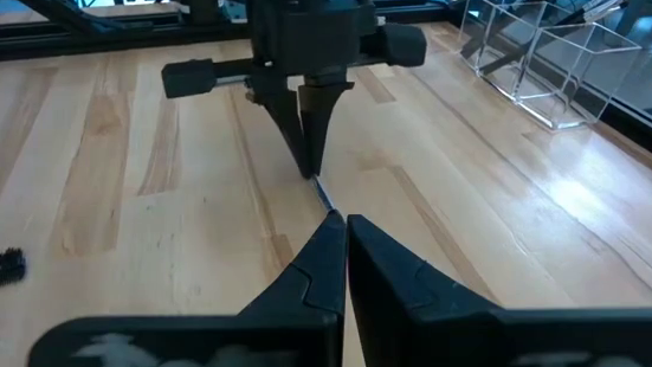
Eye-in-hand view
Measured from the camera, the spot at pixel (421, 68) is 46.1 centimeters away.
From where the picture was taken, the spot at pixel (593, 108) is about 37.9 centimeters away.
Looking at the spot at pixel (462, 105) and the spot at pixel (84, 262), the one further back is the spot at pixel (462, 105).
The camera sees the spot at pixel (163, 238) at a depth of 25.4 centimeters.
In camera coordinates, the spot at pixel (94, 216) has a depth of 26.6 centimeters.
The camera is separated from the spot at pixel (426, 134) by 35.6 centimeters.
